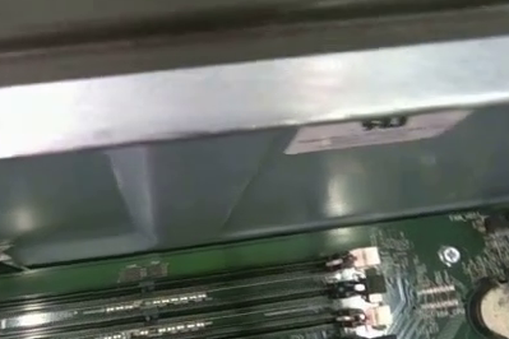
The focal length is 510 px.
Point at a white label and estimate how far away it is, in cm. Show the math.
Pixel: (392, 130)
Edge pixels: (292, 141), (457, 122)
Span in the image = sqrt((457 - 292)**2 + (141 - 122)**2) = 166 px
True span ~ 3.2 cm
Depth = focal length * true span / span in the image = 510 * 3.2 / 166 = 9.8 cm
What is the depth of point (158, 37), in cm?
4.8
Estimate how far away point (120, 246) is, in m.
0.184
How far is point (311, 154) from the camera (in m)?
0.102
